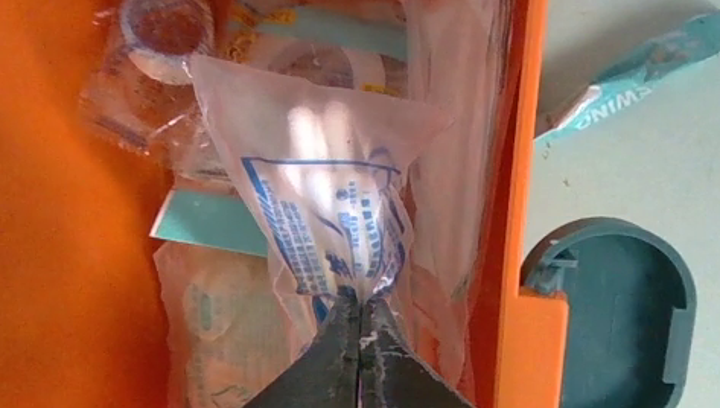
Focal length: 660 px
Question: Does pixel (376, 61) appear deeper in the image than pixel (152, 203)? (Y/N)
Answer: N

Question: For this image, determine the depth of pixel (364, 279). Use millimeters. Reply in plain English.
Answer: Roughly 147 millimetres from the viewpoint.

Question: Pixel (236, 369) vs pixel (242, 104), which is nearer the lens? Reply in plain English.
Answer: The closer one is pixel (242, 104).

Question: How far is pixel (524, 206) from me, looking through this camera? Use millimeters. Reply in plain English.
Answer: I'd estimate 115 millimetres.

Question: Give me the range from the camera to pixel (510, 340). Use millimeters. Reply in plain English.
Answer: Depth: 118 millimetres.

